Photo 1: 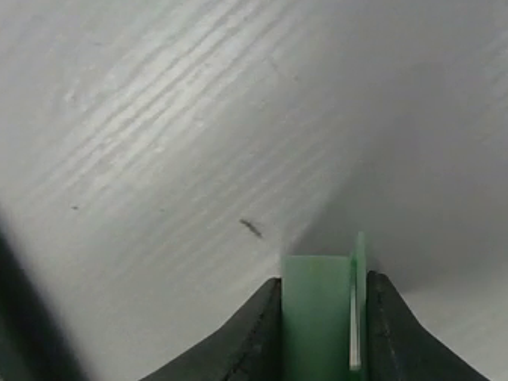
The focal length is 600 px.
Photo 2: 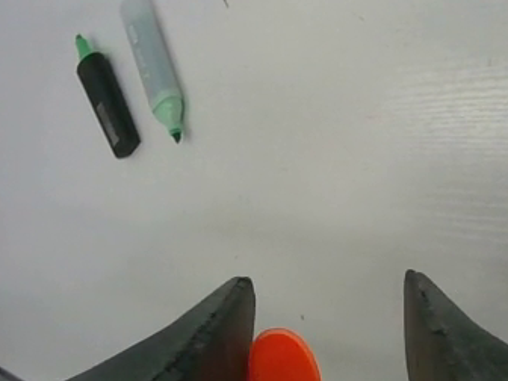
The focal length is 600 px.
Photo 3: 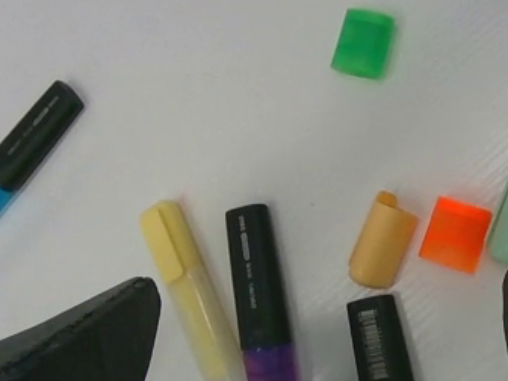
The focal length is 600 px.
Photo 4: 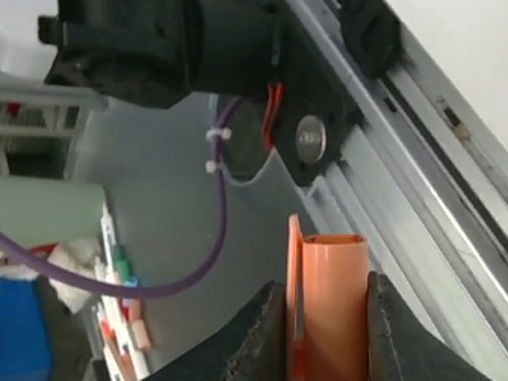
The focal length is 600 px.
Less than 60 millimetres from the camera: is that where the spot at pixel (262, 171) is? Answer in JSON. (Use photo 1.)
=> {"value": false}
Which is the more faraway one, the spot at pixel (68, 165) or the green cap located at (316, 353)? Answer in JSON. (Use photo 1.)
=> {"value": "spot at pixel (68, 165)"}
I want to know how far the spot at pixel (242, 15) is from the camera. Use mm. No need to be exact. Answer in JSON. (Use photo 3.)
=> {"value_mm": 338}
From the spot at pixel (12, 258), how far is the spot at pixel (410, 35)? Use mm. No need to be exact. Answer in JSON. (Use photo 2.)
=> {"value_mm": 463}
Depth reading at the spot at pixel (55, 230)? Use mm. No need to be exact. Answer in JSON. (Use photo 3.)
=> {"value_mm": 385}
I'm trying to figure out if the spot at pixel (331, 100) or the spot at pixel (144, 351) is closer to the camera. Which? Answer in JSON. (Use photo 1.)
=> {"value": "spot at pixel (331, 100)"}
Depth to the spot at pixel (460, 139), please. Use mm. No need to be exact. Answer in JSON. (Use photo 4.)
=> {"value_mm": 279}
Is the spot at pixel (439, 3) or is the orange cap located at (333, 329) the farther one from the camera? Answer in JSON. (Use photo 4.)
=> {"value": "spot at pixel (439, 3)"}
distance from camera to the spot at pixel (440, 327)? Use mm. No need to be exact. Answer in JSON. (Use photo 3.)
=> {"value_mm": 271}
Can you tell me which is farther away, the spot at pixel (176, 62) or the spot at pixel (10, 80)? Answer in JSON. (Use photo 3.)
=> {"value": "spot at pixel (10, 80)"}
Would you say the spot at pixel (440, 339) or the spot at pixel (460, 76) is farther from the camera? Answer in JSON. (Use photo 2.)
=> {"value": "spot at pixel (460, 76)"}
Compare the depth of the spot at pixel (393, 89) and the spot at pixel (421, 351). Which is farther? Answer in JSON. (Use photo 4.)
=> {"value": "spot at pixel (393, 89)"}
